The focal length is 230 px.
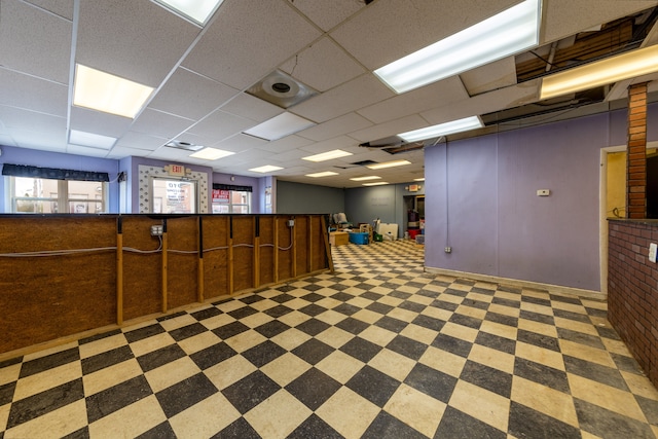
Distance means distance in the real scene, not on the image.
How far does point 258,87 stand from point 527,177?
4.50m

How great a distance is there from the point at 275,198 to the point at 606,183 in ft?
28.9

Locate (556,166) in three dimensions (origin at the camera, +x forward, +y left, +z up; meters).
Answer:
(3.72, -3.69, 0.87)

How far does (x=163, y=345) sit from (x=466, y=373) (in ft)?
8.80

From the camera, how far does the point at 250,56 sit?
7.04ft

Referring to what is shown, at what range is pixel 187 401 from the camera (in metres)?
1.54

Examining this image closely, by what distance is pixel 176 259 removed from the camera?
303cm

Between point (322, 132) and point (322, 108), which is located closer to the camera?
point (322, 108)

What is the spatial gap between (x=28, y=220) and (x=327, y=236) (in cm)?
406

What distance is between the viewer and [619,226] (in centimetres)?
250

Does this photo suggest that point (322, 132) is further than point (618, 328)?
Yes

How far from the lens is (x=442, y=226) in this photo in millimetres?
4895

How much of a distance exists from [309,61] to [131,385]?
3072 millimetres

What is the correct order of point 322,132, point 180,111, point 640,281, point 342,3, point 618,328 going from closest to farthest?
1. point 342,3
2. point 640,281
3. point 618,328
4. point 180,111
5. point 322,132

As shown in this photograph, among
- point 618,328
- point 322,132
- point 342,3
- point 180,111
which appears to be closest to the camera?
point 342,3

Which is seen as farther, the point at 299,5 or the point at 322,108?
the point at 322,108

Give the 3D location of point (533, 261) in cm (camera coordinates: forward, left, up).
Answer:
(391, -347, -72)

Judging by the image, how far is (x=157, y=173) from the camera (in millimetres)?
6285

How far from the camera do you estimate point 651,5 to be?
1.62 metres

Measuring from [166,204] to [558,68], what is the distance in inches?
337

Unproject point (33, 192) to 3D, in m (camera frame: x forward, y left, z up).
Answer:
(5.54, 7.11, 0.64)

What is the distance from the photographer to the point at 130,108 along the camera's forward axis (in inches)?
132

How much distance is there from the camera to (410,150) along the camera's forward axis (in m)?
5.45
